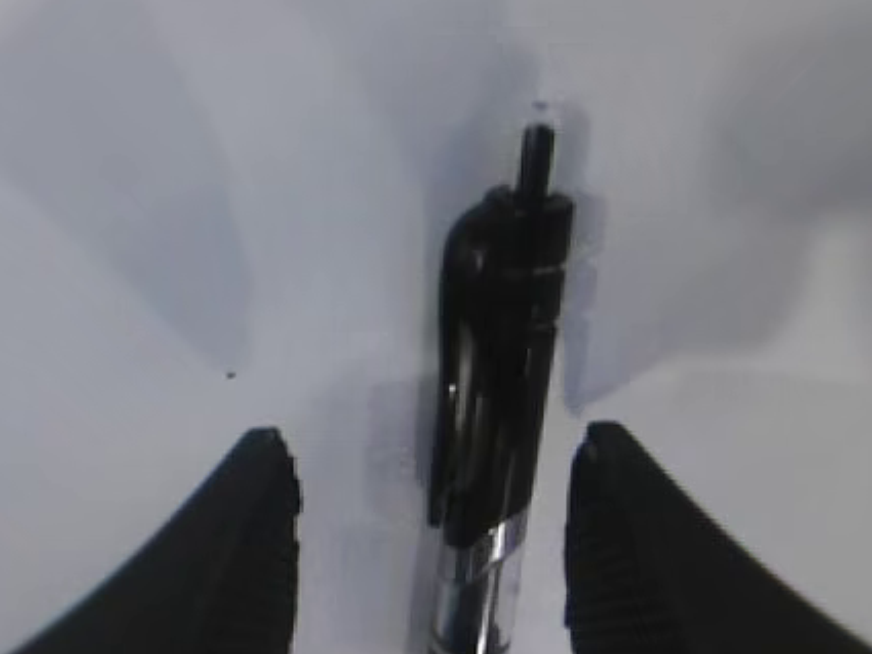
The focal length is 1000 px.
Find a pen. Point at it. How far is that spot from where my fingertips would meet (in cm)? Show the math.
Where the fingertips would meet: pixel (427, 455), depth ~ 12.1 cm
Pen: pixel (507, 247), depth ~ 12.3 cm
Forward = object depth - fingertip depth = 12.3 - 12.1 = 0.2 cm
Right of the fingertips ~ 1.0 cm
Down from the fingertips ~ -2.5 cm
Distance = sqrt(forward**2 + right**2 + down**2) = sqrt(0.2**2 + 1.0**2 + (-2.5)**2) = 2.7 cm
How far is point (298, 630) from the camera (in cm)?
14.8
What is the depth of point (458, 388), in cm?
13.1
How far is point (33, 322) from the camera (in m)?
0.13
